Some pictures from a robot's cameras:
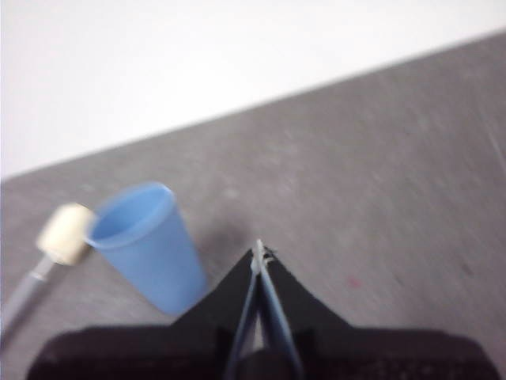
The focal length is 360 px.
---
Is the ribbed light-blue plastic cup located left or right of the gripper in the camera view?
left
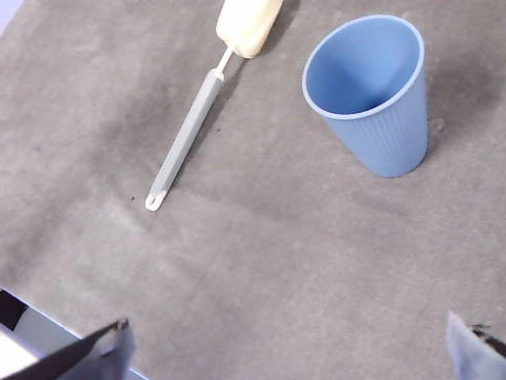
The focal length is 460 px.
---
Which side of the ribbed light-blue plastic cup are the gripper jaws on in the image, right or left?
left
